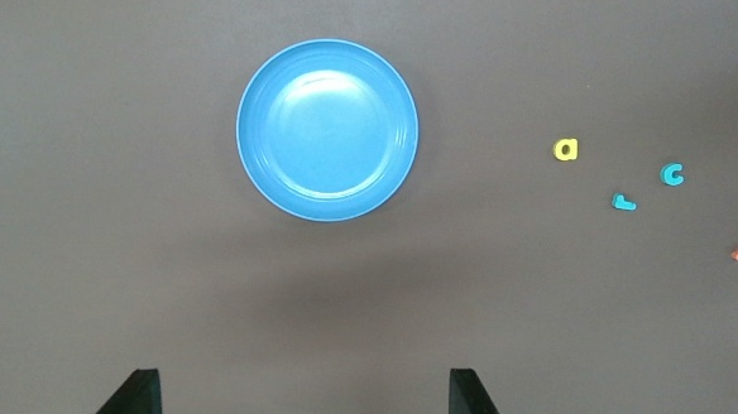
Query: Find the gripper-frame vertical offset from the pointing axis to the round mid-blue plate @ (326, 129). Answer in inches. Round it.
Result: 4 up
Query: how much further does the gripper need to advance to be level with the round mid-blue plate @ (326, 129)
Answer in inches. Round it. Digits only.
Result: 16
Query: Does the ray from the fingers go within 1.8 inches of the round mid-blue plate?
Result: no
